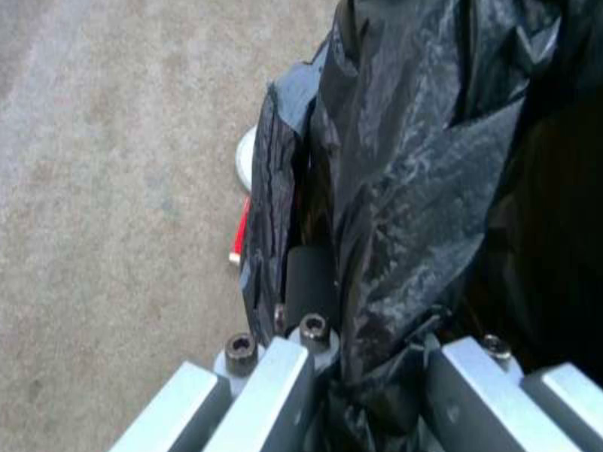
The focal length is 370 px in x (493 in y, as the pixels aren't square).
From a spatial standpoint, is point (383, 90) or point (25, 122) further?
point (25, 122)

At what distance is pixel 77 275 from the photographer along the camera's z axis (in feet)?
1.49

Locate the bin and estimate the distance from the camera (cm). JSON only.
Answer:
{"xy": [413, 156], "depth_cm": 8.2}

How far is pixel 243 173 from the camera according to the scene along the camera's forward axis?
538 mm

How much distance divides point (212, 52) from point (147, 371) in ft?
1.58

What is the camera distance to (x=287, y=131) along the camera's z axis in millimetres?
121

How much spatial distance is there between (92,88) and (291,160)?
62.7cm

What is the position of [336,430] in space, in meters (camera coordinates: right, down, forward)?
(0.009, 0.038, 0.090)

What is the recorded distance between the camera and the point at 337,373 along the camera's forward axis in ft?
0.31

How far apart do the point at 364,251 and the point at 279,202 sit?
0.05 metres

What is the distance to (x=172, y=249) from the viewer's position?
1.597ft

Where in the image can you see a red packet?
(240, 232)

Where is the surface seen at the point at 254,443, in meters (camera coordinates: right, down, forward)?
(-0.008, 0.030, 0.065)

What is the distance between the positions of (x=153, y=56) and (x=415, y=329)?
0.71 metres

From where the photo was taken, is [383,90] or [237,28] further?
[237,28]

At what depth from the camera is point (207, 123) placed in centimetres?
61.1

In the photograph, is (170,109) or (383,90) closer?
(383,90)

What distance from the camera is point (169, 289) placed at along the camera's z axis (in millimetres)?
458

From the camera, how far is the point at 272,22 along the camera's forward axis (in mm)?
788
